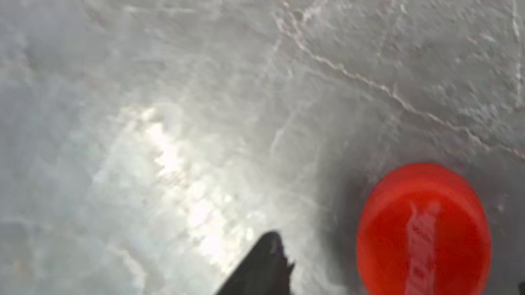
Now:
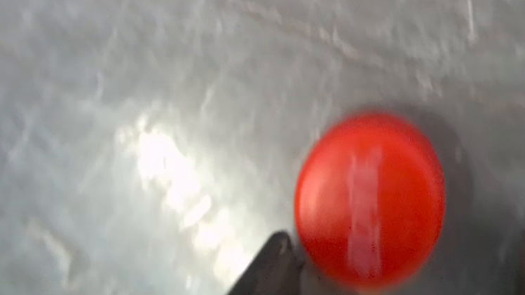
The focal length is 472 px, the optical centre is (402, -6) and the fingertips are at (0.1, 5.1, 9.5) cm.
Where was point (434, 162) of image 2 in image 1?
[480, 213]
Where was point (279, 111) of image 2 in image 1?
[341, 156]
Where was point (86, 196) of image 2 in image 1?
[163, 220]
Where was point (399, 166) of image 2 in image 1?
[452, 218]
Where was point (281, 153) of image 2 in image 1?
[341, 195]
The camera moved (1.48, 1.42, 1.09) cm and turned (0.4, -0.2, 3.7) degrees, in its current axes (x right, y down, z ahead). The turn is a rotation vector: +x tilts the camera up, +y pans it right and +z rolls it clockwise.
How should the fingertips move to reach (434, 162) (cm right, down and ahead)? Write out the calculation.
Same point in image 1: (480, 213)
Lens distortion: small
Without the rotation = (480, 213) rotated by (-0.4, 0.2, -3.7) degrees = (496, 212)
Shift in x = 496 - 434 = 62 px
Pixels from centre = 496 - 402 = 94 px
Depth = (focal length * move right - pixels from centre * move ahead) / shift = (472 * 1.48 - 94 * 1.09) / 62 = (698.56 - 102.46) / 62 = 596.1 / 62 = 9.6 cm
Right of the camera ≈ 0.7 cm
Down from the camera ≈ 3.2 cm
From the fingertips = (right, down, depth) - fingertips = (0.7, 3.2, 9.6) - (0.1, 5.1, 9.5) = (0.6, -1.9, 0.1) cm
Between the fingers? maybe
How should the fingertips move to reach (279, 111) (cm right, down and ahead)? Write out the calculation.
Same point in image 1: (341, 156)
Lens distortion: small
Without the rotation = (341, 156) rotated by (-0.4, 0.2, -3.7) degrees = (353, 163)
Shift in x = 353 - 279 = 74 px
Pixels from centre = 353 - 402 = -49 px
Depth = (focal length * move right - pixels from centre * move ahead) / shift = (472 * 1.48 - (-49) * 1.09) / 74 = (698.56 - (-53.41)) / 74 = 751.97 / 74 = 10.2 cm
Right of the camera ≈ -2.7 cm
Down from the camera ≈ 2.3 cm
From the fingertips = (right, down, depth) - fingertips = (-2.7, 2.3, 10.2) - (0.1, 5.1, 9.5) = (-2.8, -2.8, 0.7) cm
Between the fingers? no
